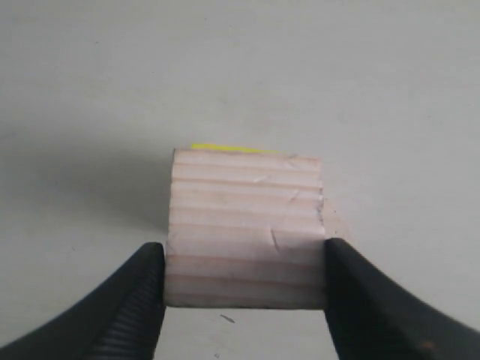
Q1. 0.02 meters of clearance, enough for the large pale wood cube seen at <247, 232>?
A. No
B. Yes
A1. A

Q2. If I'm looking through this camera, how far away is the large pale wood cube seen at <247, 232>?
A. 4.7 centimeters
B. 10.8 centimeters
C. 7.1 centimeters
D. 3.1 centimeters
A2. B

